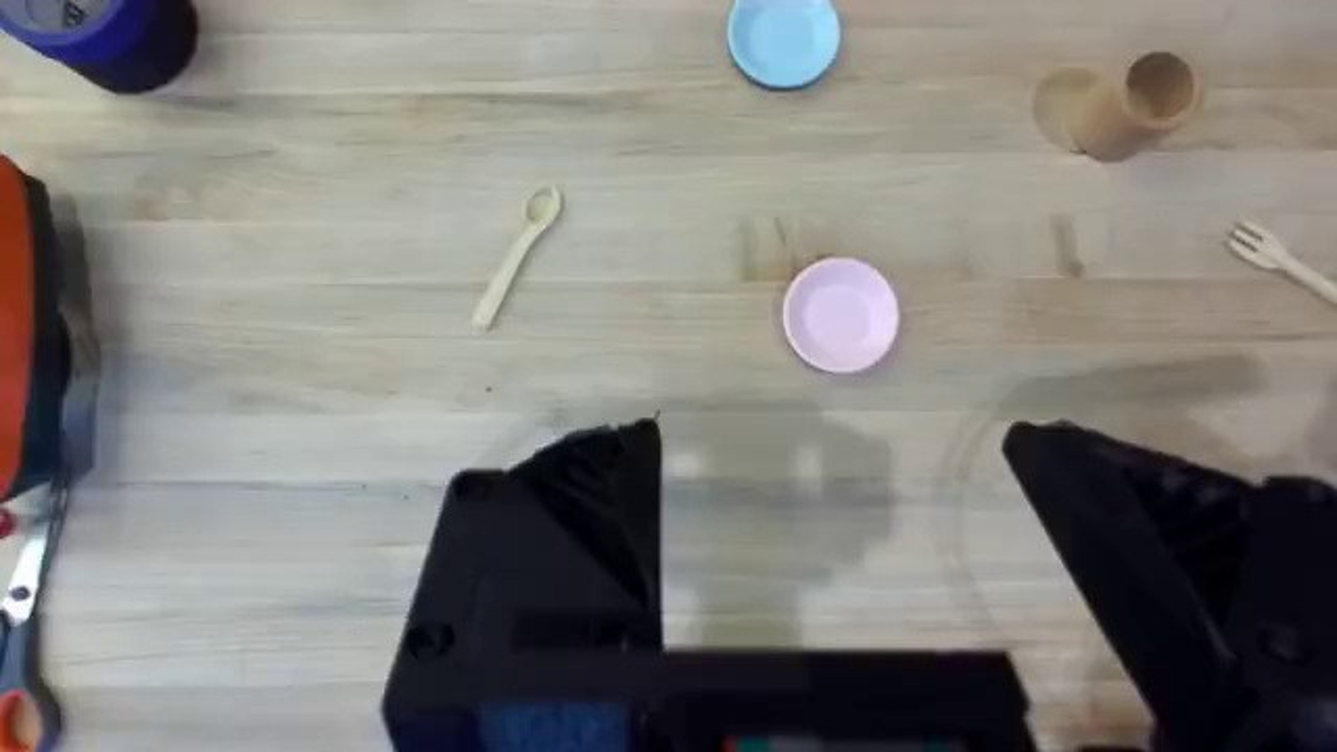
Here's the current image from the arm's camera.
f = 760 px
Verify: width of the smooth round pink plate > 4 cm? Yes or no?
Yes
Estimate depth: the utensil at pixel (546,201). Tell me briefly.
Measured from the camera, the utensil at pixel (546,201) is 53.8 cm away.
